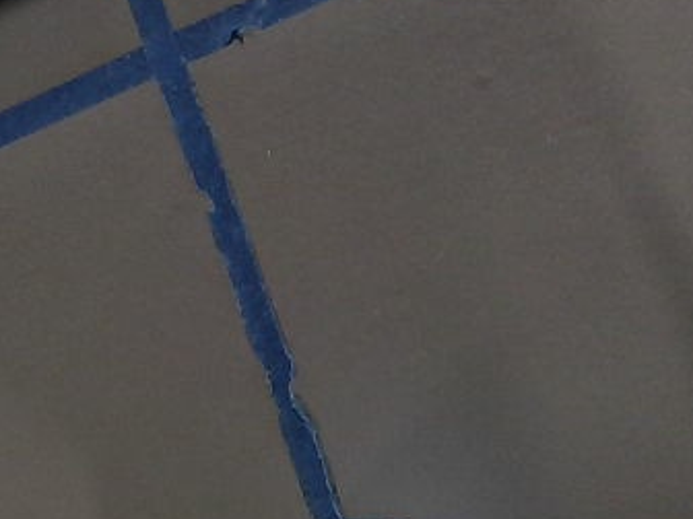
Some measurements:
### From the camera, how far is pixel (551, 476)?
26.0 centimeters

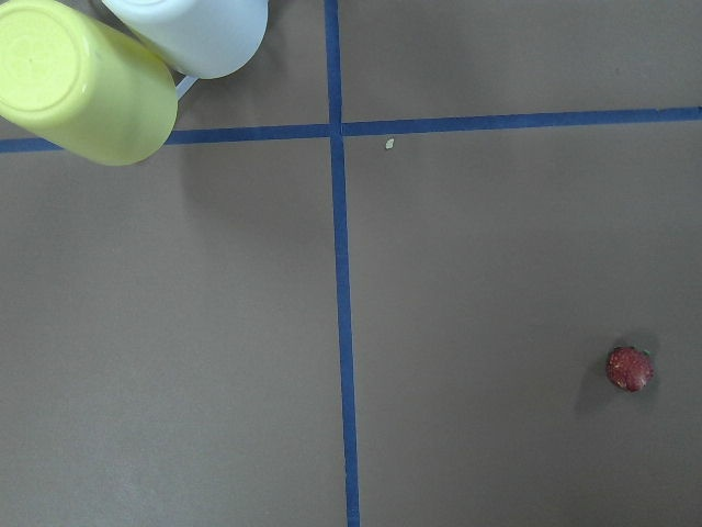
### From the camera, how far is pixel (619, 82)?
36.5 centimeters

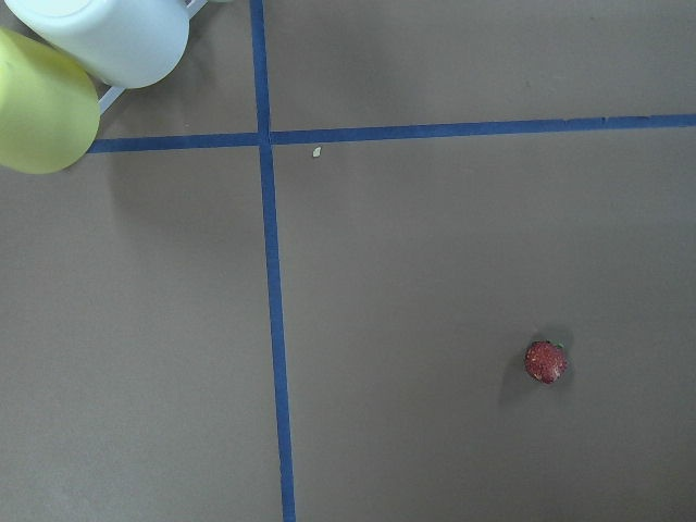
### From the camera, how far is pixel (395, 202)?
39.0 centimeters

